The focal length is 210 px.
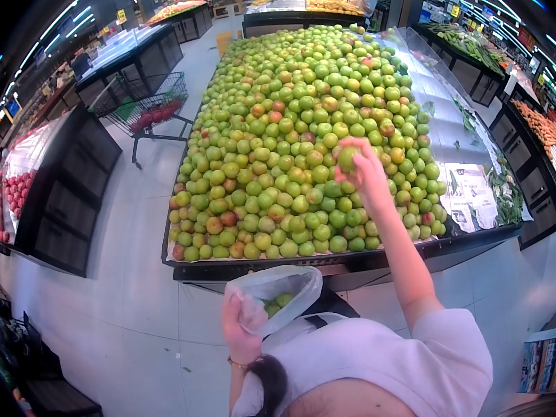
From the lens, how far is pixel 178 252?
49.4cm

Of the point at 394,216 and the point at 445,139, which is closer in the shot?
the point at 394,216

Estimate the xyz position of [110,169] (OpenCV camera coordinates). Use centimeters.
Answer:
(-175.8, -42.7, 170.3)

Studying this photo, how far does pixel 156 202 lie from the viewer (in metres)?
1.584

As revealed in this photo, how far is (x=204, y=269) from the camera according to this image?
571 mm

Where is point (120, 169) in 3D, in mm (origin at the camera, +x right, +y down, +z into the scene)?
(-1677, -432, 1798)

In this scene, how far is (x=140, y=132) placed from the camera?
1.514 meters

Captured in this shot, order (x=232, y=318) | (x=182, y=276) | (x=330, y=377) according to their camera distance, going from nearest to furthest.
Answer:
(x=330, y=377) → (x=232, y=318) → (x=182, y=276)

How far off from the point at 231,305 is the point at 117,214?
1.937m

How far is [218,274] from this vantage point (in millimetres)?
582

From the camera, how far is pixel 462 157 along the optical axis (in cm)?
58.6

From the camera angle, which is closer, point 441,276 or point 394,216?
point 394,216

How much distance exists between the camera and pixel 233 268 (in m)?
0.584

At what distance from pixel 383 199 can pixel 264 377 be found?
0.294 meters

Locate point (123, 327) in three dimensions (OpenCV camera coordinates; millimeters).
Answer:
(-1234, 915, 1161)

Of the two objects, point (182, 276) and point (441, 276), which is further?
point (441, 276)

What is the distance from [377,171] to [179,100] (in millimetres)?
1717

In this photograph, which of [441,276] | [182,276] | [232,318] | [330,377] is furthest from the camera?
[441,276]

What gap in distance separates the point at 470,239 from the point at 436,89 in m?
0.579

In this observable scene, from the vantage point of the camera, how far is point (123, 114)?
4.281ft

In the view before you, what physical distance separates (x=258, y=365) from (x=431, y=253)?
61.2 centimetres

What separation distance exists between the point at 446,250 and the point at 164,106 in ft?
6.267

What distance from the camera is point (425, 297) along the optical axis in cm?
27.1
